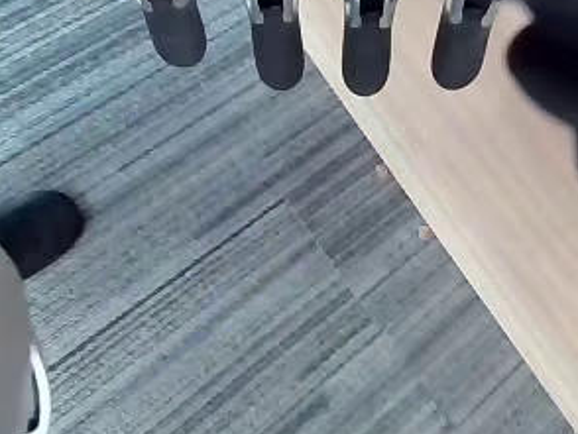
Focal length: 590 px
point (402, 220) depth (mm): 651
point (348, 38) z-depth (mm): 157
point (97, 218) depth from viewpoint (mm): 583
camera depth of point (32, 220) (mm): 557
